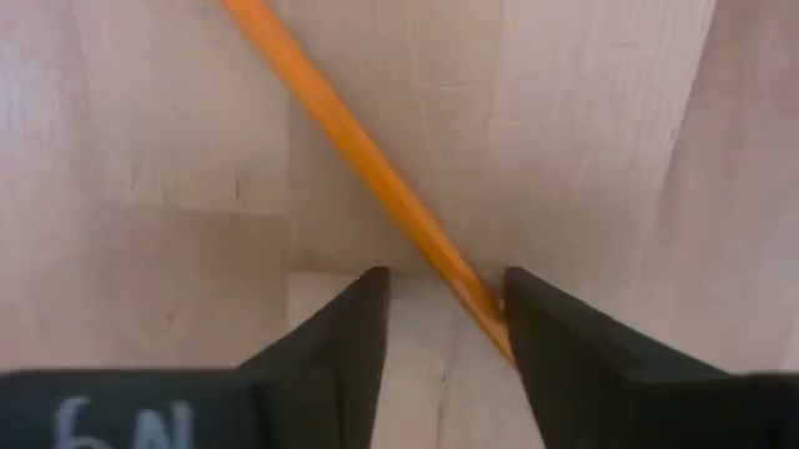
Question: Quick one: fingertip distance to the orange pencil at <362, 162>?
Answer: ~45 millimeters

